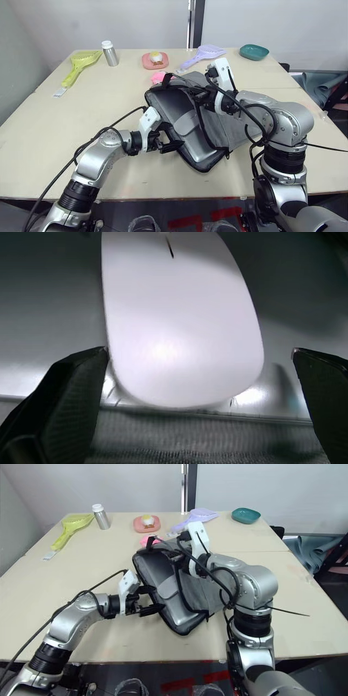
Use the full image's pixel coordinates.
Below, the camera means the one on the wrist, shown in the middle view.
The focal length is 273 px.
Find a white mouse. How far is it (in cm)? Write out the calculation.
Location: (177, 315)
Endpoints: (104, 317), (251, 302)
Size in pixels = √((251 - 104)² + (317 - 302)²) = 148 px
Physical size ≈ 5.9 cm
Distance from the camera = focal length × physical size / size in pixels = 273 × 5.9 / 148 = 10.9 cm
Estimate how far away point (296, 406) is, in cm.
11.1
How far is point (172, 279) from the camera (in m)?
0.112
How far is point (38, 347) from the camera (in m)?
0.097
